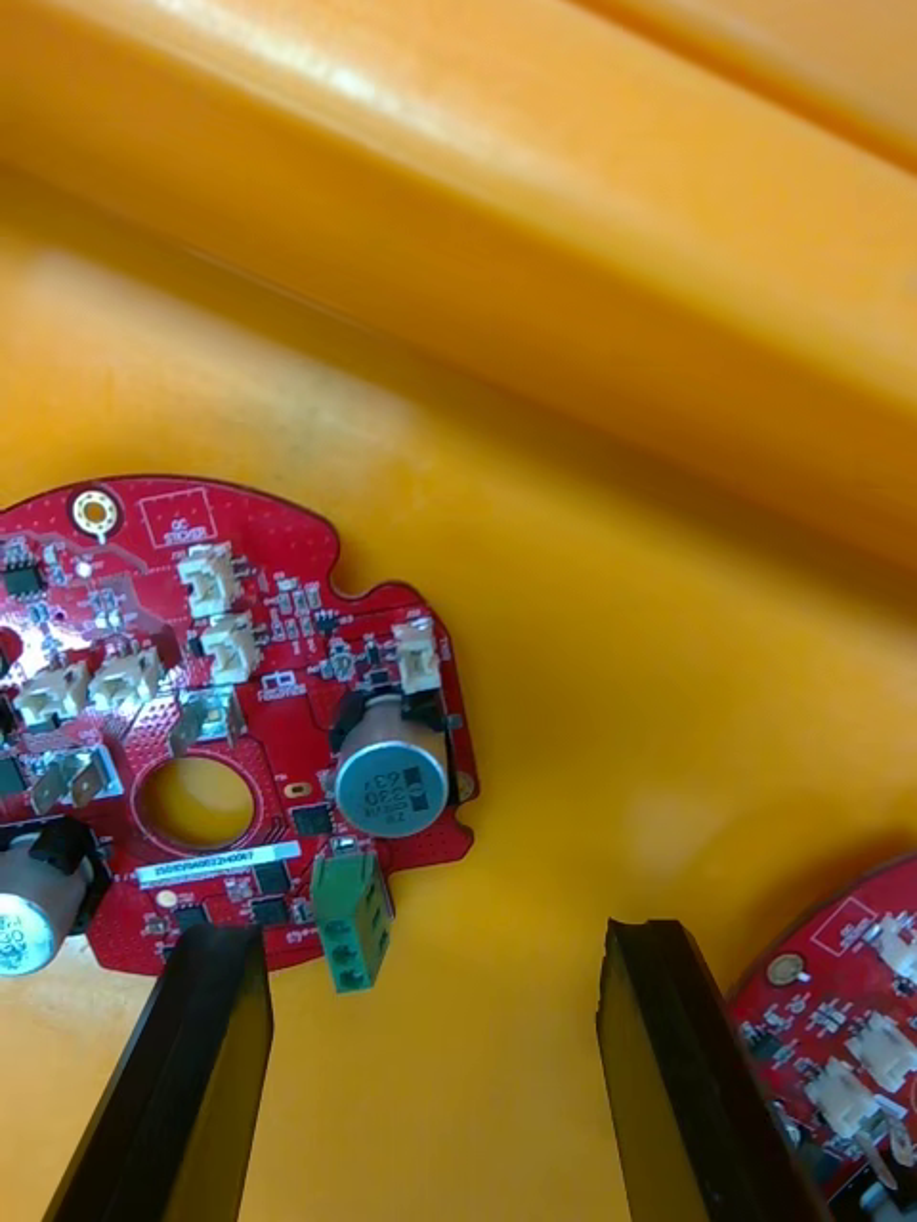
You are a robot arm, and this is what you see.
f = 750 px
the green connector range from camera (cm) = 11.8
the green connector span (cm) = 2.1
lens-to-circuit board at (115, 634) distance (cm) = 11.1
